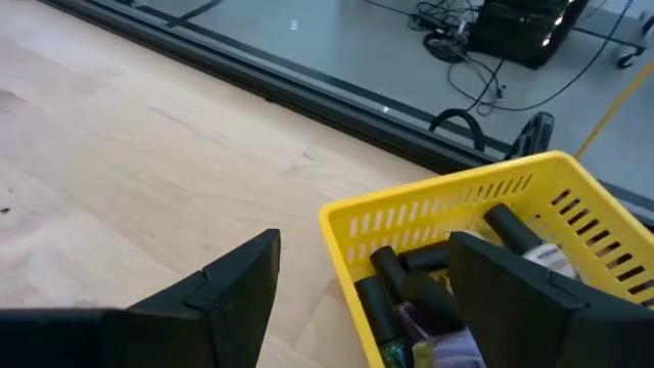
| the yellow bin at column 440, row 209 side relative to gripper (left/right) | Right |
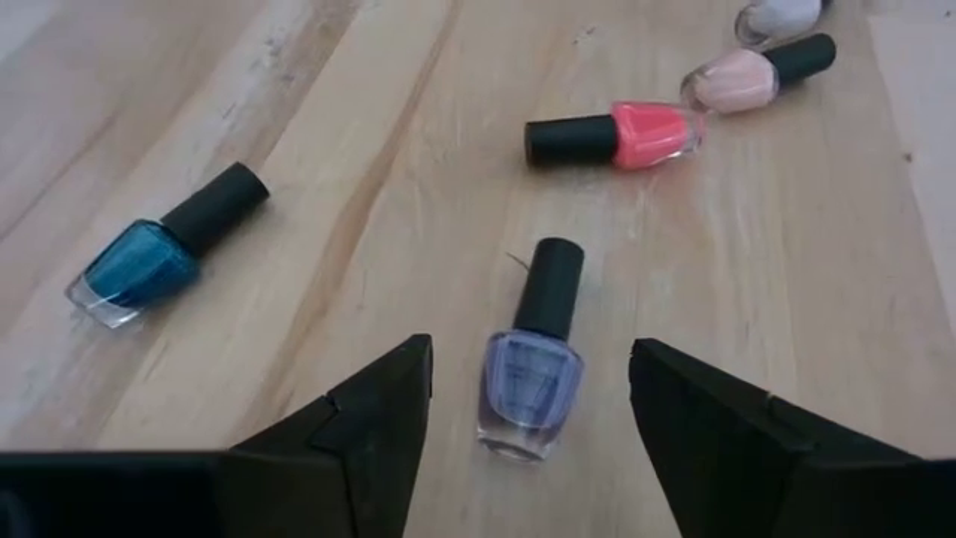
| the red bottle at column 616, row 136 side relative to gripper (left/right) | Right |
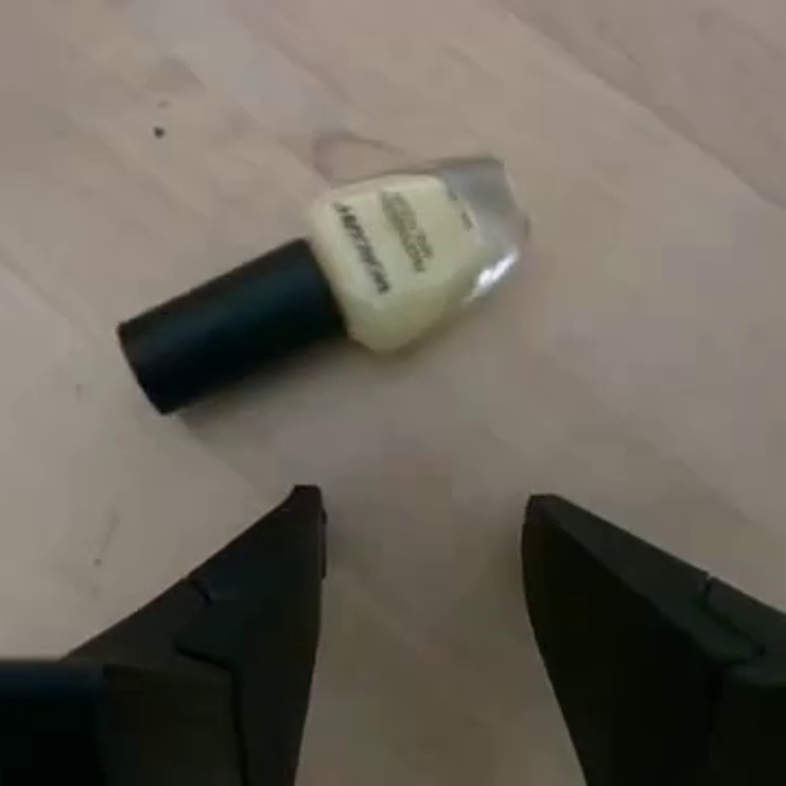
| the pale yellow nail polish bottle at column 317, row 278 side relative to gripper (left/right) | Left |
